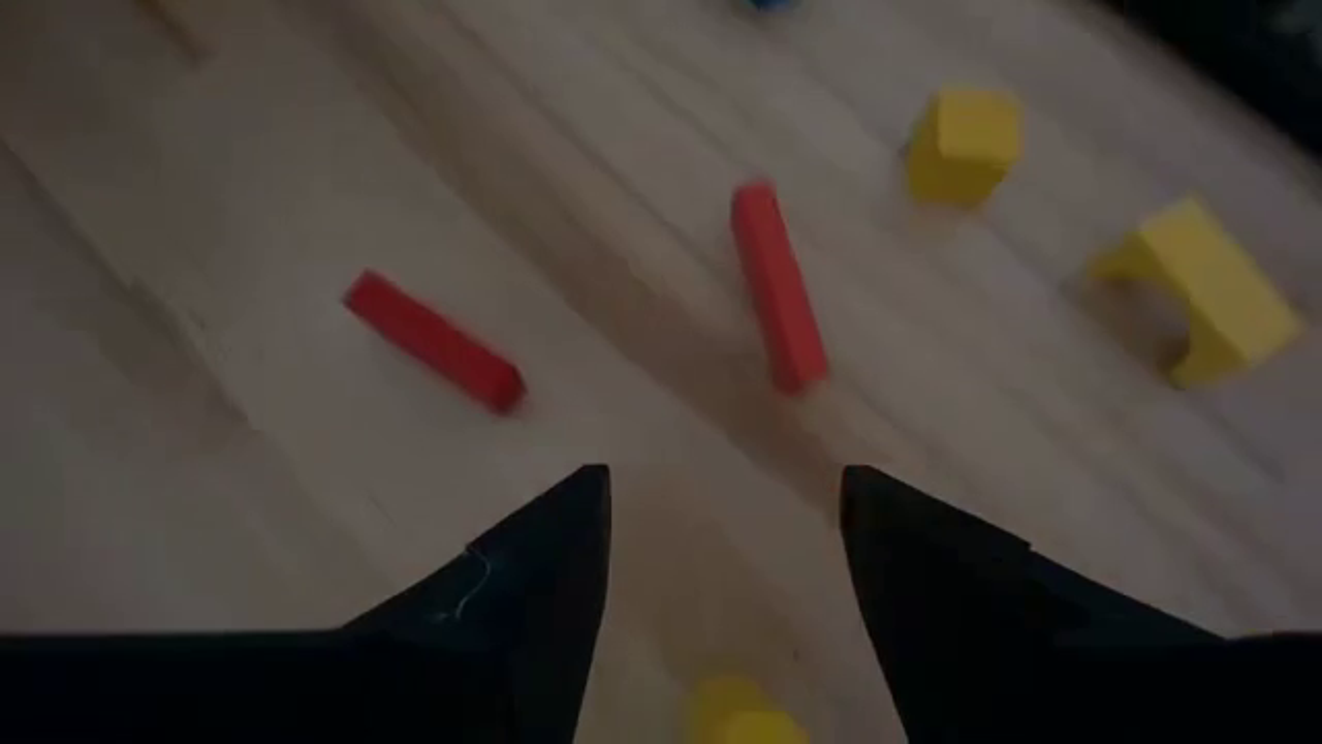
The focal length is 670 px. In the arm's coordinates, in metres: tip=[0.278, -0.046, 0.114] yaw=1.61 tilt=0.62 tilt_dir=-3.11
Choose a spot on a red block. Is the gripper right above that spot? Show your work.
Red block: at (792, 337)
Spot straight below the gripper: (695, 525)
Gap right in the image ≈ 0.030 m
Gap up in the image ≈ 0.060 m
Image right, in the arm's axes = (cos(yaw), sin(yaw)) = (cos(1.61), sin(1.61)) = (-0.039, 0.999)
Image up, in the arm's axes = (-sin(yaw), cos(yaw)) = (-0.999, -0.039)
Move = gap right * image right + gap up * image up = 0.030 * (-0.039, 0.999) + 0.060 * (-0.999, -0.039) = (-0.061, 0.028) m
Goal = tip + move = (0.278, -0.046) + (-0.061, 0.028) = (0.217, -0.018) m
Length of the move = sqrt((-0.061)^2 + 0.028^2) = 0.067 m
Lined up (within 0.02 m)? 0.067 >= 0.02, so no
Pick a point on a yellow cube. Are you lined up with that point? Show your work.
Yellow cube: at (965, 145)
Spot straight below the gripper: (695, 525)
Gap right in the image ≈ 0.096 m
Gap up in the image ≈ 0.132 m
Image right, in the arm's axes = (cos(yaw), sin(yaw)) = (cos(1.61), sin(1.61)) = (-0.039, 0.999)
Image up, in the arm's axes = (-sin(yaw), cos(yaw)) = (-0.999, -0.039)
Move = gap right * image right + gap up * image up = 0.096 * (-0.039, 0.999) + 0.132 * (-0.999, -0.039) = (-0.136, 0.091) m
Goal = tip + move = (0.278, -0.046) + (-0.136, 0.091) = (0.142, 0.045) m
Length of the move = sqrt((-0.136)^2 + 0.091^2) = 0.164 m
Lined up (within 0.02 m)? 0.164 >= 0.02, so no
